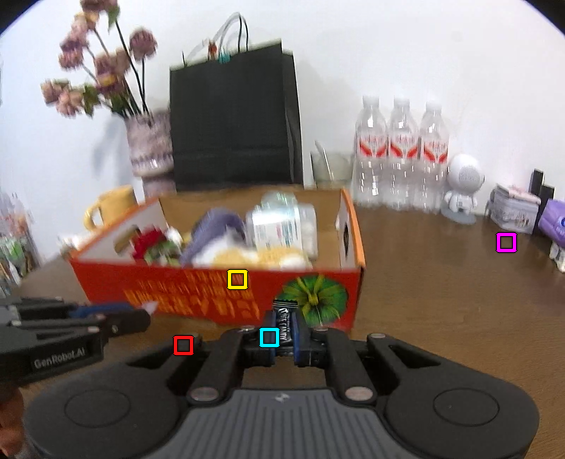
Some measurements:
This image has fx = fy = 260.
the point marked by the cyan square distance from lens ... 0.098 m
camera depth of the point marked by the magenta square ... 0.352 m
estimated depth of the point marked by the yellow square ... 0.208 m
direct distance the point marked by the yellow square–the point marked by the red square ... 0.130 m
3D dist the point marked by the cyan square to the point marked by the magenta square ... 0.492 m
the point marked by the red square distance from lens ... 0.079 m
